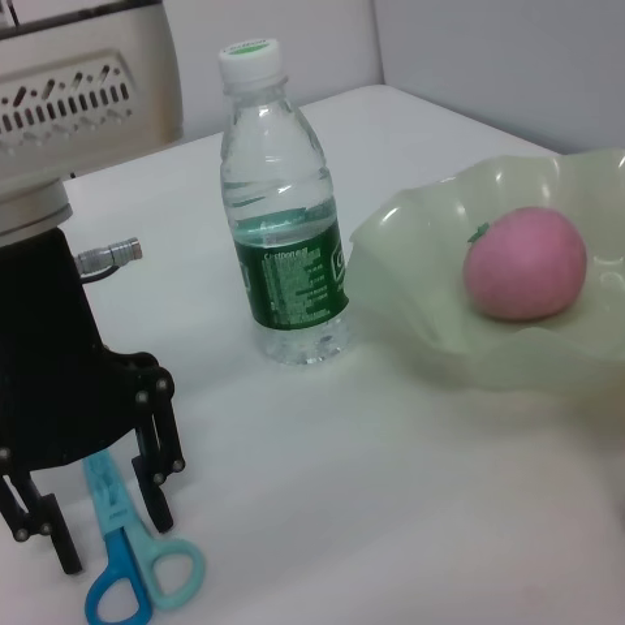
- width check, the bottle at (284, 208) vs 0.03 metres: is it wider
- yes
- Along its longest axis, how long is the bottle at (284, 208)?
- approximately 0.178 metres
